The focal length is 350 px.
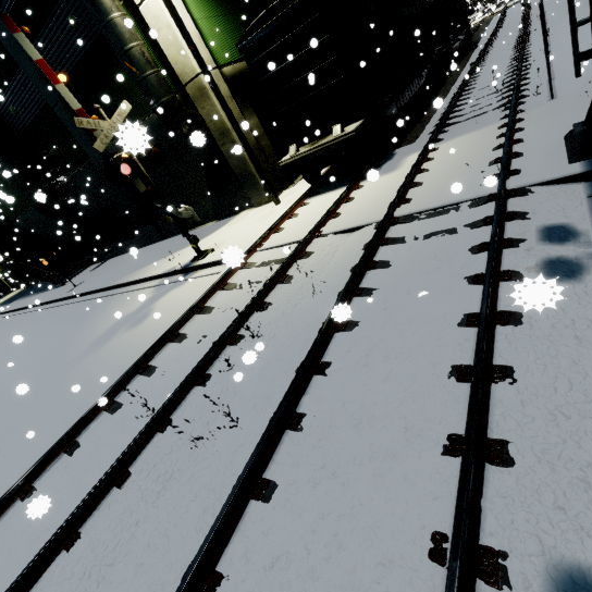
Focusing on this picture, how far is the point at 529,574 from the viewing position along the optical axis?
218 centimetres

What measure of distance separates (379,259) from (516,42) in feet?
64.4

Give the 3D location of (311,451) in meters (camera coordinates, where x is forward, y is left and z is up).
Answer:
(3.70, -0.17, -1.63)

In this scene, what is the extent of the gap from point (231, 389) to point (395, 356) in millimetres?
2642

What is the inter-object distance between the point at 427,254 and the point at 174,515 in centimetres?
493

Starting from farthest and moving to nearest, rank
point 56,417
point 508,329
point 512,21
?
point 512,21, point 56,417, point 508,329

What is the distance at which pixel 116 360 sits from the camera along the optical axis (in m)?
8.92

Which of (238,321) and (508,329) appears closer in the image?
(508,329)

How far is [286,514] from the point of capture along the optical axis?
10.8ft

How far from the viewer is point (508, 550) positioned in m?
2.29

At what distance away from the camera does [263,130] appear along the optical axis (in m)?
14.3

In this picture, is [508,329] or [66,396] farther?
[66,396]

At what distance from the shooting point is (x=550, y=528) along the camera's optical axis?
90.8 inches

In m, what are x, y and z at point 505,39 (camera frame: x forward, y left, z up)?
(19.94, -12.58, 15.37)

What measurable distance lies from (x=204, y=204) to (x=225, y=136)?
3.73 metres

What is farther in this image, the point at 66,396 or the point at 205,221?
the point at 205,221

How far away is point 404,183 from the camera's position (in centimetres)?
791

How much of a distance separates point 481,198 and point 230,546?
6.26m

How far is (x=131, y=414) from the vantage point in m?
6.21

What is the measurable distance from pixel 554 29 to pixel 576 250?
755 inches

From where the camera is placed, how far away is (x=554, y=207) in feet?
16.4

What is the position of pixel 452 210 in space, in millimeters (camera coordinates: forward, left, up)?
(6308, -2909, 1589)

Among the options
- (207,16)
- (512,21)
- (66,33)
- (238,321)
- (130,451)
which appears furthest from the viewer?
(512,21)
